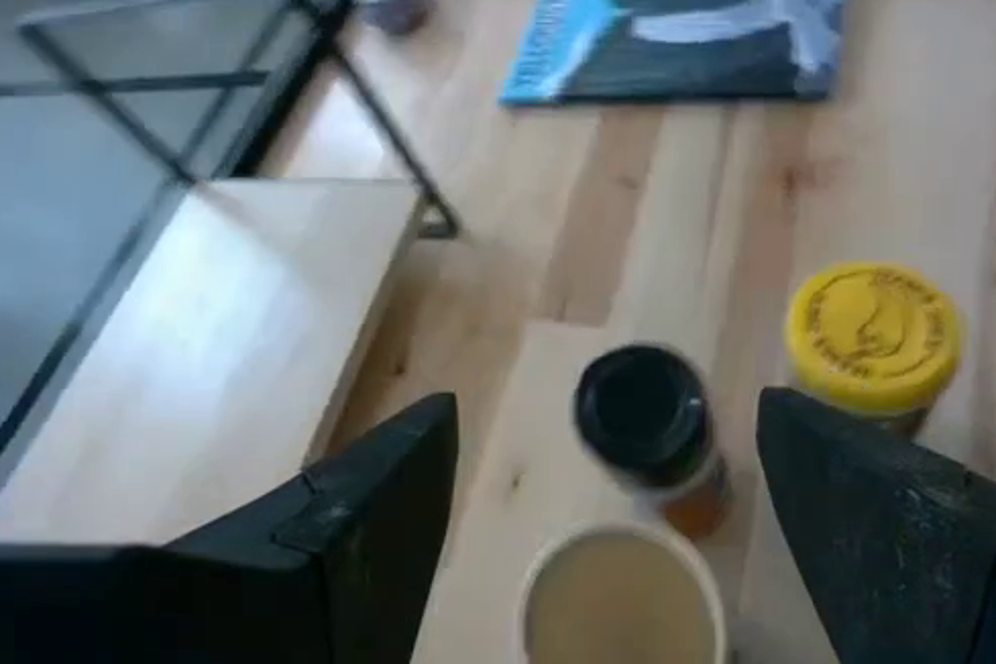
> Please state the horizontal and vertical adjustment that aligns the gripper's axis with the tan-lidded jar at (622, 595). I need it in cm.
Right: 1.3 cm, then down: 8.7 cm.
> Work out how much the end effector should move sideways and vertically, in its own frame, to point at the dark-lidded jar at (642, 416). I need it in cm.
Right: 2.3 cm, then down: 5.2 cm.
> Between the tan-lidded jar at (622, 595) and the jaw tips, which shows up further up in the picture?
The jaw tips.
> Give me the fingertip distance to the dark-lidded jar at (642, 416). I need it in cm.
Approx. 11.0 cm.
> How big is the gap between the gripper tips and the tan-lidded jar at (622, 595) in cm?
Approx. 10.2 cm.
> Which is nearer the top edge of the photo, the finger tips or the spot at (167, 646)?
The finger tips.
